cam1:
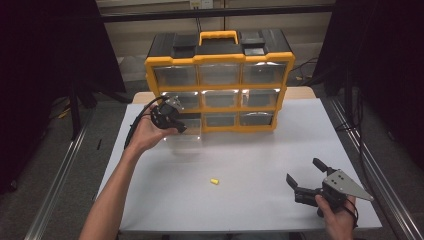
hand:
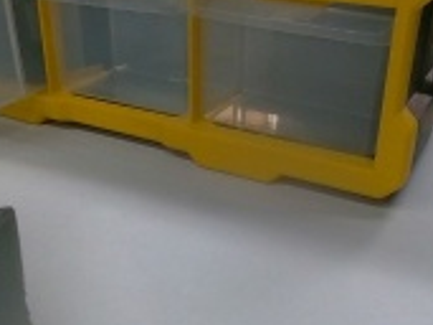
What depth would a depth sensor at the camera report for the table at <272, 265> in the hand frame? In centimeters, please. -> 25.5 cm
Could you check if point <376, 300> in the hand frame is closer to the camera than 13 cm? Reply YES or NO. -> NO
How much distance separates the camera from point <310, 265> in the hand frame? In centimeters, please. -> 25.5 cm
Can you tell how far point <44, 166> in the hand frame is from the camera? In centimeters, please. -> 35.1 cm
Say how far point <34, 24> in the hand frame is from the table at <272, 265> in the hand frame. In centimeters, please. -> 24.6 cm
